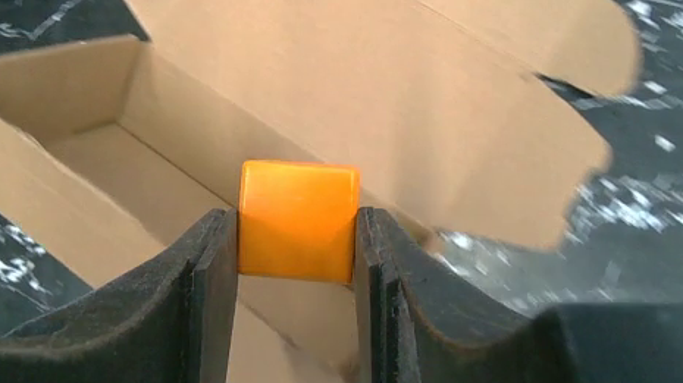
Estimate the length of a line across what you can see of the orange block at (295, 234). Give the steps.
Physical size ≈ 2.8 cm
Edge pixels: (291, 277), (302, 162)
Size in pixels = sqrt((302 - 291)^2 + (277 - 162)^2) = 116 px
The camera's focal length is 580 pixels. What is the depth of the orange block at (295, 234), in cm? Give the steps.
Depth = focal length * physical size / size in pixels = 580 * 2.8 / 116 = 14.0 cm
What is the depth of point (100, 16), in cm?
32.1
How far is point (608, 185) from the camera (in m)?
0.268
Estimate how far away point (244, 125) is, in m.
0.296
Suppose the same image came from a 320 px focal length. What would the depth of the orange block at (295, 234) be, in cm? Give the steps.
Depth = focal length * physical size / size in pixels = 320 * 2.8 / 116 = 7.7 cm
